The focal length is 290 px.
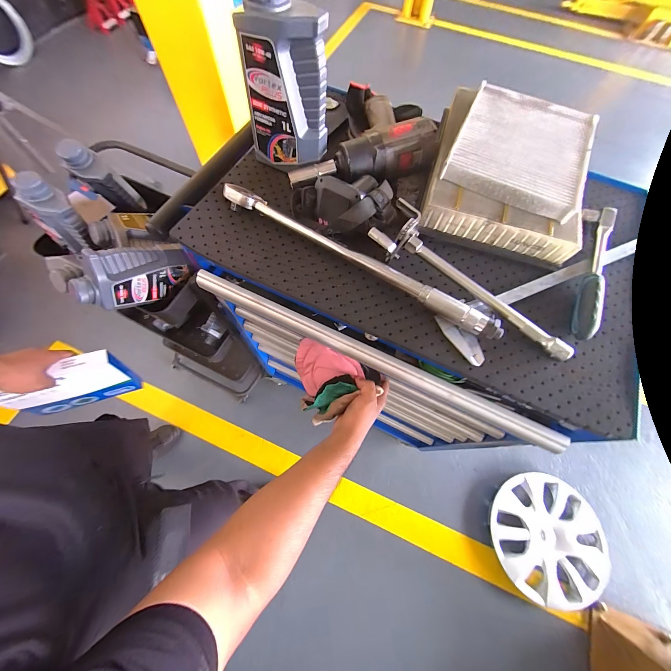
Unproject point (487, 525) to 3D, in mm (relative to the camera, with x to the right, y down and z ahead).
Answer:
(583, 731, 1099)

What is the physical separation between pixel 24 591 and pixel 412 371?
1.327ft

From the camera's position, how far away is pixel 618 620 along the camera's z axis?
1021 mm

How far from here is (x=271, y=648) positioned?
109.1cm

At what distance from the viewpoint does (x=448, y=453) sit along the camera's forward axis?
1188mm

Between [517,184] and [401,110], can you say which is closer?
[517,184]

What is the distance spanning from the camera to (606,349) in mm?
386

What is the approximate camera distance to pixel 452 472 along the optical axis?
116.2 cm

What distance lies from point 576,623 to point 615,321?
124.9cm

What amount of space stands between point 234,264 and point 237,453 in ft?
3.241

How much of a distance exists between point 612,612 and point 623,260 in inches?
54.07

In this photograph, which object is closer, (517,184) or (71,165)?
(517,184)

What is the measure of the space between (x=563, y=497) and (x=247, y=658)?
1.342 meters

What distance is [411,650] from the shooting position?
3.628 ft

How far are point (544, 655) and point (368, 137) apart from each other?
1700 mm

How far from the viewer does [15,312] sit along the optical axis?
4.541 ft

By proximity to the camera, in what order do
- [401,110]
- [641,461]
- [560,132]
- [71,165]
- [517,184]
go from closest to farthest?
[517,184] → [560,132] → [401,110] → [71,165] → [641,461]

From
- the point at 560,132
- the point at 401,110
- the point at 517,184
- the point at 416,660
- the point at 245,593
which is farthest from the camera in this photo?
the point at 416,660

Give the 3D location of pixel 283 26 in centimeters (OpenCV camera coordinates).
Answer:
(-5.9, -34.9, 32.3)

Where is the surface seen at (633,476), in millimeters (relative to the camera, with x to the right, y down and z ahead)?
(1248, 589, 1201)

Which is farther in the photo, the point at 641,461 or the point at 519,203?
the point at 641,461

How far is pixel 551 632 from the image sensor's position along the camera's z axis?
1055mm

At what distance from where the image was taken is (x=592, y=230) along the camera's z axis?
0.453m
